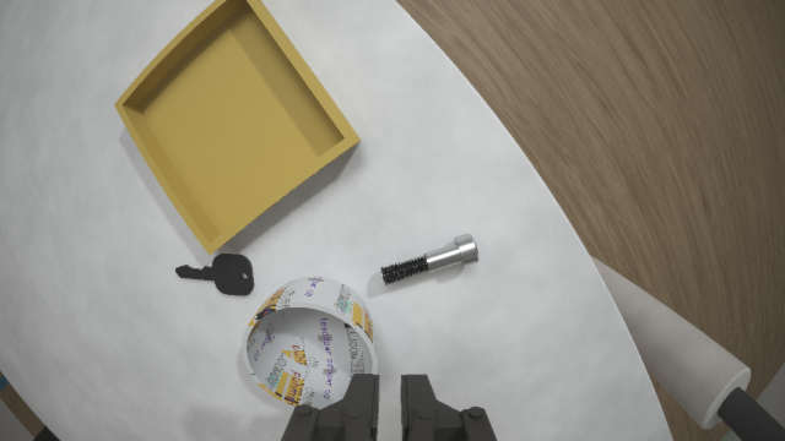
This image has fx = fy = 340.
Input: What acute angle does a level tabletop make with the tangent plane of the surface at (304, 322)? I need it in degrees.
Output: 0 deg.
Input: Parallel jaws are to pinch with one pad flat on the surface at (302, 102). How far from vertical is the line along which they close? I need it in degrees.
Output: 0 deg.
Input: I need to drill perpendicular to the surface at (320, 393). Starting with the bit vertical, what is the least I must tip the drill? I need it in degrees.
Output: 88 deg.
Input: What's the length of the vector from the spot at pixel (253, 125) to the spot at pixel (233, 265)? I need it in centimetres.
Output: 7.3 cm.
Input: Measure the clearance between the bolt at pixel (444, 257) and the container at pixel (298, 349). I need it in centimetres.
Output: 1.6 cm.
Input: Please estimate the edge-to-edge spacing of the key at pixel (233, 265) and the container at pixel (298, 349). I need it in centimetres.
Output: 1.0 cm.
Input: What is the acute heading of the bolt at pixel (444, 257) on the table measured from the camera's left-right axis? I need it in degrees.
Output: 18 deg.
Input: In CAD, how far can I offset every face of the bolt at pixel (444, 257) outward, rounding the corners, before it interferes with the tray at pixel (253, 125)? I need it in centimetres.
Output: 5.5 cm.
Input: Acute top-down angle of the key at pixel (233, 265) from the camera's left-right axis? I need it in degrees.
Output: 2 deg.
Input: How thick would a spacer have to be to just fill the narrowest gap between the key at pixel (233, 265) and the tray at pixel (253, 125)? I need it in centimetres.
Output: 0.5 cm.
